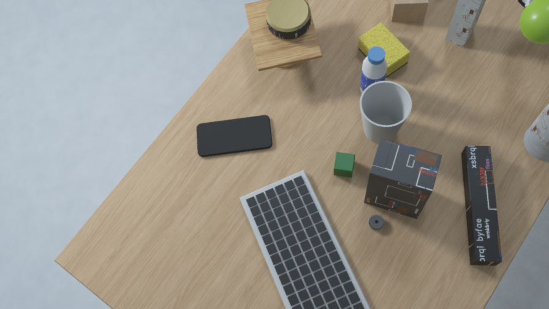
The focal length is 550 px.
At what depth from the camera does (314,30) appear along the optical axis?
105.7 centimetres

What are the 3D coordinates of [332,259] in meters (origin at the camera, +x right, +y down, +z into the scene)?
(0.100, 0.181, 0.954)

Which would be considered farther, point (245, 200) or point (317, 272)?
point (245, 200)

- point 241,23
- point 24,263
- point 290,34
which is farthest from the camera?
point 241,23

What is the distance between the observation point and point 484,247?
0.916 meters

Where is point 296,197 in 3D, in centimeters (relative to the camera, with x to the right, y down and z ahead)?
(3.9, 7.7, 100.1)

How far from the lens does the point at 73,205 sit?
1.880m

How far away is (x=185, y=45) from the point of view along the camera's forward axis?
2.074 meters

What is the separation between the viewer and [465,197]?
983 mm

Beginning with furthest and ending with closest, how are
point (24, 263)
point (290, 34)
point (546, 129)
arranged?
point (24, 263), point (290, 34), point (546, 129)

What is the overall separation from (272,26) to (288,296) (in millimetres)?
490

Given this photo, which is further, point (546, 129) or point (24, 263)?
point (24, 263)

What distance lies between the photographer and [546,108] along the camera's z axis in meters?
0.918

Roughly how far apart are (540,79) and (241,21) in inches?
49.78

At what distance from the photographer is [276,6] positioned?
1043 mm

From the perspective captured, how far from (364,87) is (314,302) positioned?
0.409 meters

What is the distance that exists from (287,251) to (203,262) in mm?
154

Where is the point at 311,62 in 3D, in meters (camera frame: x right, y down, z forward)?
(0.075, -0.186, 1.119)

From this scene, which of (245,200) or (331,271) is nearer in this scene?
(331,271)

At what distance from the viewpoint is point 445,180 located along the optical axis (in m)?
1.004

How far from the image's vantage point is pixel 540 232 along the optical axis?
5.578 feet

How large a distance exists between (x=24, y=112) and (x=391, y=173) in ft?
5.334

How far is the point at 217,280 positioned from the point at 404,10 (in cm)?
63.5
